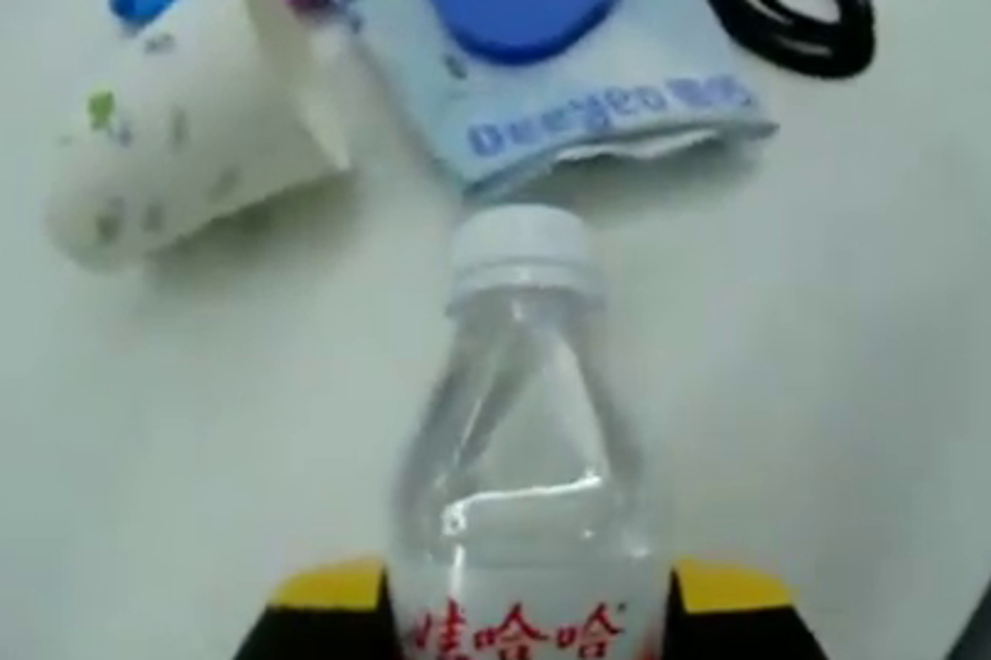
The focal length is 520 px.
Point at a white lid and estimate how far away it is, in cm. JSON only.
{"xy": [526, 246], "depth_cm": 10.3}
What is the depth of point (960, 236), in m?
0.154
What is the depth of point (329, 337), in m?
0.136
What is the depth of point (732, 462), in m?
0.133
